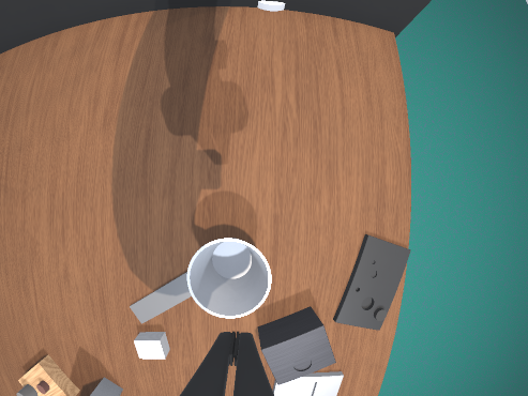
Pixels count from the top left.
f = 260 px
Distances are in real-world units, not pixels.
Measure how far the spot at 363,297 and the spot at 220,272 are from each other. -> 22.1 cm.
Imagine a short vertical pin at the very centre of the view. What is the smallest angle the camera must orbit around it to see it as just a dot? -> 5°.
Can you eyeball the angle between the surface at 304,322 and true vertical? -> 0°.
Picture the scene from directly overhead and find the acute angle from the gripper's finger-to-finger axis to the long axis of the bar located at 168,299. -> 32°.
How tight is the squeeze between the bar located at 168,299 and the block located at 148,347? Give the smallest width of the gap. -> 1.7 cm.
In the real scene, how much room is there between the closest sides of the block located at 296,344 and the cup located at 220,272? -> 7.3 cm.
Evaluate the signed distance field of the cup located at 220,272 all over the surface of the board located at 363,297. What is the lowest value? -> 14.6 cm.
